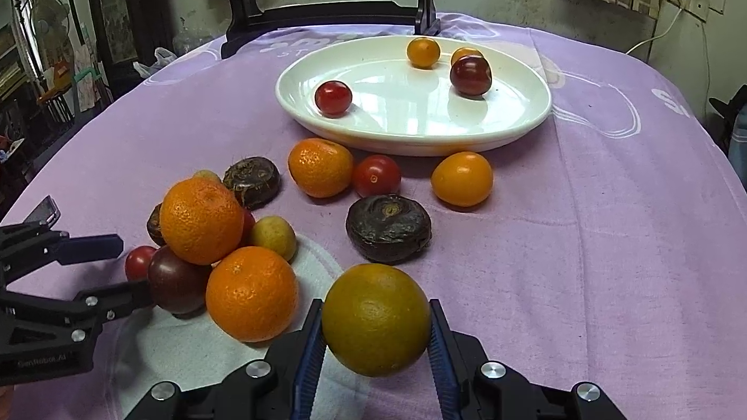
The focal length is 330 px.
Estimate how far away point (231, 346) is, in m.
0.146
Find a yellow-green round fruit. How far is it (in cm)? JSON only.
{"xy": [375, 319], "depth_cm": 9.6}
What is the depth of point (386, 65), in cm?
35.3
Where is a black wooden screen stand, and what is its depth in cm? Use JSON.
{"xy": [321, 9], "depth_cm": 45.3}
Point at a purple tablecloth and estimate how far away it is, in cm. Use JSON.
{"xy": [613, 236], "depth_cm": 17.5}
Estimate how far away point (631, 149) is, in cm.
23.0
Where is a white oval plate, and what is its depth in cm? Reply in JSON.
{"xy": [524, 126], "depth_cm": 20.2}
